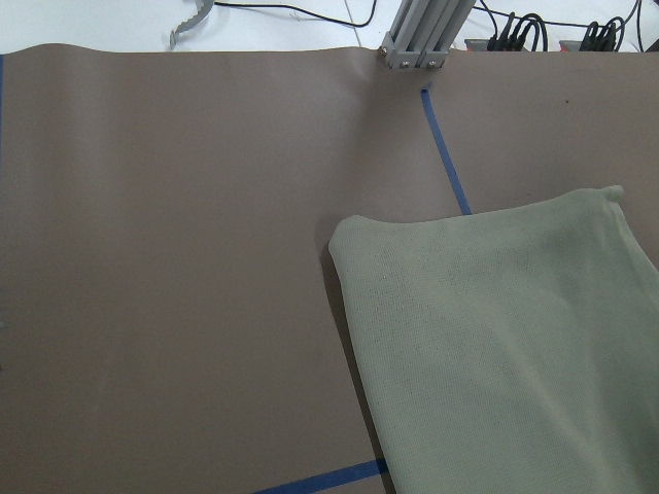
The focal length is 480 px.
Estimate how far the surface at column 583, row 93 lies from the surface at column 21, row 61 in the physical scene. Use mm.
Around 594 mm, point to point.
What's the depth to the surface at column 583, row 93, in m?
About 0.572 m from the camera.
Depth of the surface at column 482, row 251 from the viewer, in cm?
Its depth is about 44.3 cm.
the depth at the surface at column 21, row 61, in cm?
Maybe 41.6 cm.
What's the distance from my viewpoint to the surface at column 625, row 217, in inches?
The surface at column 625, row 217 sits about 19.8 in away.
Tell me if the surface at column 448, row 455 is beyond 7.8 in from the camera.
Yes
